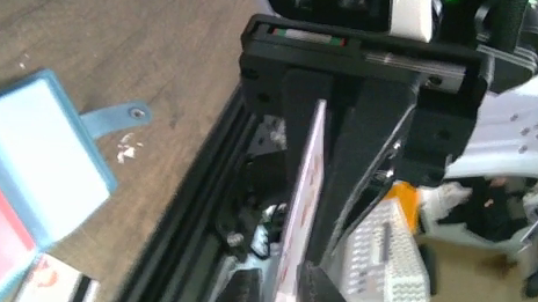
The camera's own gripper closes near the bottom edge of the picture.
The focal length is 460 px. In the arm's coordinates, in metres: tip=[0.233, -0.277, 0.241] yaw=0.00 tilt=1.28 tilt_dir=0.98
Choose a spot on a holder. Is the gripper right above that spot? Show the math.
Holder: at (23, 155)
Where the gripper would land: left of the image
Error right in the image ≈ 0.062 m
Error up in the image ≈ 0.106 m
Image right, in the arm's axes = (cos(yaw), sin(yaw)) = (cos(0.00), sin(0.00)) = (1.000, 0.000)
Image up, in the arm's axes = (-sin(yaw), cos(yaw)) = (0.000, 1.000)
Move = error right × image right + error up × image up = 0.062 × (1.000, 0.000) + 0.106 × (0.000, 1.000) = (0.062, 0.106) m
Target = tip + move = (0.233, -0.277) + (0.062, 0.106) = (0.295, -0.171) m
Length of the move = √(0.062² + 0.106²) = 0.123 m
Lined up (within 0.02 m)? 0.123 ≥ 0.02, so no
